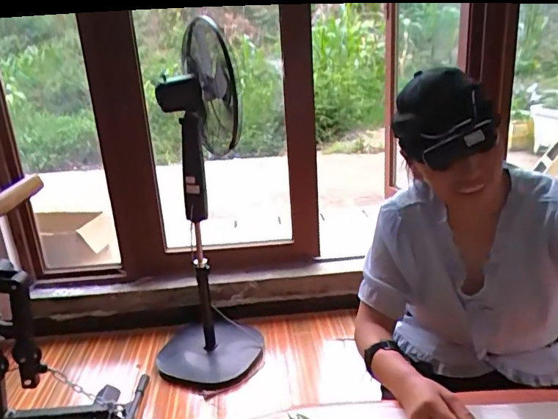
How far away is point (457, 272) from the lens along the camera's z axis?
0.931 metres

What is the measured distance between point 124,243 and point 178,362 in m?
0.581

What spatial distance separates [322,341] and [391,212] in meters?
1.369

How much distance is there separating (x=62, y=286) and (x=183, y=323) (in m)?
0.643

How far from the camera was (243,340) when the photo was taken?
2.081 m

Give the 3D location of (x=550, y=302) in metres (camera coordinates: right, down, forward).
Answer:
(0.498, 0.171, 0.912)

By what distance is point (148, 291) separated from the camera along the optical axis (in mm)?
2327

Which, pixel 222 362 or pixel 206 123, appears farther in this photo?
pixel 222 362

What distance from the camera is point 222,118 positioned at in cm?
168.8

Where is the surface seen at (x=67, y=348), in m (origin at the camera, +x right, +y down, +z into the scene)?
(-0.960, 0.627, 2.252)

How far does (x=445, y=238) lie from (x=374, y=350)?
0.824 feet

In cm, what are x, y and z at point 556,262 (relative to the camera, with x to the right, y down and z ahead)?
(51.5, 9.8, 92.4)

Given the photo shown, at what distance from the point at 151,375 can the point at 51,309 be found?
0.701 metres

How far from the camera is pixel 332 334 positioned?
2222 mm

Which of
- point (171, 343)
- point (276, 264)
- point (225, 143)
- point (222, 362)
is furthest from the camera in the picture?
point (276, 264)

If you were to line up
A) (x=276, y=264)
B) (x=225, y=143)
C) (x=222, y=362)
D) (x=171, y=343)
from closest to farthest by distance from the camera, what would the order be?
(x=225, y=143) → (x=222, y=362) → (x=171, y=343) → (x=276, y=264)

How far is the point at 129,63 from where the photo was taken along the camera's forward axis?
1.877 metres

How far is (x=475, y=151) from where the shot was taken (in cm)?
81.3

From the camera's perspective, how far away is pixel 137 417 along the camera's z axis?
1784 mm

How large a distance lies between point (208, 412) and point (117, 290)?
835 mm

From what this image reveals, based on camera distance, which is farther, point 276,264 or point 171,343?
point 276,264

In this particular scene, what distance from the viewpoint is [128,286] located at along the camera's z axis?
2325 millimetres
